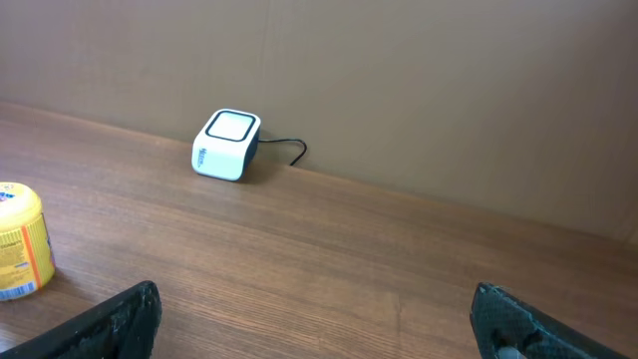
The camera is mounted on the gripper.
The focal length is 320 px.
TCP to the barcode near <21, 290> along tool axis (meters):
0.139
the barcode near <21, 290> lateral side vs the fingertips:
left
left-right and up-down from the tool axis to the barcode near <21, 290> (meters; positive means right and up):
(-0.257, -0.133)
